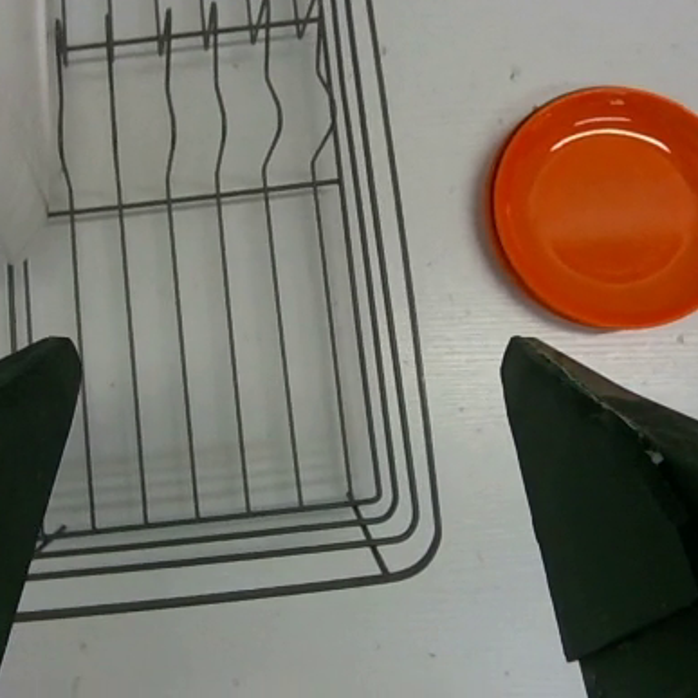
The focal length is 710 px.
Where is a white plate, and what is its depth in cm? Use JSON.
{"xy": [9, 53], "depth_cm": 29.7}
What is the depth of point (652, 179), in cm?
44.0
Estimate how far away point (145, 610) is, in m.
0.412
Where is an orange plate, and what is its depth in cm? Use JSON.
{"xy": [619, 192], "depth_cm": 44.0}
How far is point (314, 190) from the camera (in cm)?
45.0
